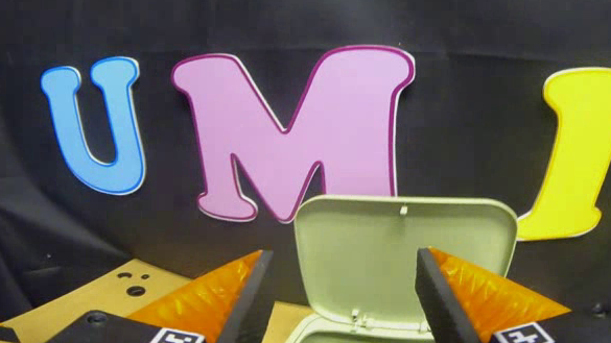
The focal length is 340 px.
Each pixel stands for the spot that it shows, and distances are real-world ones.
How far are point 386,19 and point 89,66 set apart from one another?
516 millimetres

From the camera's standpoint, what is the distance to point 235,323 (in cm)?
9.6

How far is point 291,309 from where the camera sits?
71.1cm

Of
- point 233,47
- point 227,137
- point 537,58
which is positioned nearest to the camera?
point 537,58

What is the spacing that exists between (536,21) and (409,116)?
0.206 metres

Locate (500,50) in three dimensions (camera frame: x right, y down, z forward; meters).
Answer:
(0.222, -0.149, 0.312)

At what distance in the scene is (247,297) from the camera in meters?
0.113

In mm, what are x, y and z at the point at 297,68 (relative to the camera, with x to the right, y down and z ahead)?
(-12, -144, 398)

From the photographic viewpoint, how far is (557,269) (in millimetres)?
435

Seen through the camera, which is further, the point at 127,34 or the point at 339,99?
the point at 127,34

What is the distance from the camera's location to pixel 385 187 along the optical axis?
43.3 cm

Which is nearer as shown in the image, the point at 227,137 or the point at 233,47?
the point at 233,47

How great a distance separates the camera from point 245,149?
0.472m

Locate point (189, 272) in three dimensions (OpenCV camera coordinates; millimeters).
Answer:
(-290, 295, 776)

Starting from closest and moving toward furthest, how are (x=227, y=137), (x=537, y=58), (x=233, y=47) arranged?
(x=537, y=58)
(x=233, y=47)
(x=227, y=137)

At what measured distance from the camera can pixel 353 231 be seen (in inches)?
11.27

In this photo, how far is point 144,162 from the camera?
1.821 ft

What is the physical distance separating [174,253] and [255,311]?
694 mm

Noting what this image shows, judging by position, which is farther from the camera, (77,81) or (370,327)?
(77,81)

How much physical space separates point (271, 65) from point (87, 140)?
1.456 feet

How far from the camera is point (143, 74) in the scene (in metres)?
0.472

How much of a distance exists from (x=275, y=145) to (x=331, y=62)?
149 mm

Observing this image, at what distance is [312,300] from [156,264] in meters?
0.641
